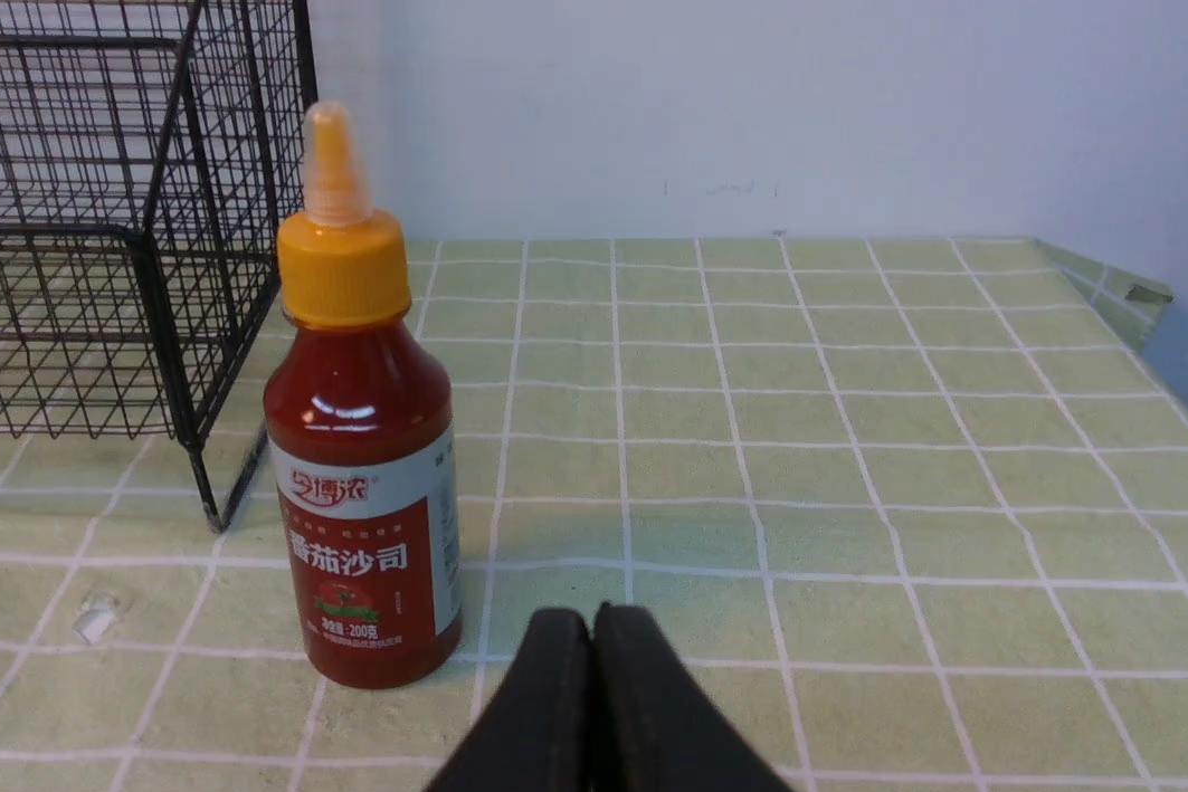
**Question:** Quick check: width of the seasoning bottle?
a) 92 mm
b) 51 mm
**Answer:** b)

**Question:** What's the camera's distance to the seasoning bottle?
a) 2249 mm
b) 1102 mm
c) 540 mm
d) 265 mm
**Answer:** d)

**Question:** Could you tell me how far apart the seasoning bottle at (366, 446) and the yellow-orange cap at (344, 269) really are?
a) 80 mm
b) 47 mm
c) 28 mm
**Answer:** b)

**Question:** depth from camera for the small pale scrap
a) 630 mm
b) 184 mm
c) 340 mm
**Answer:** c)

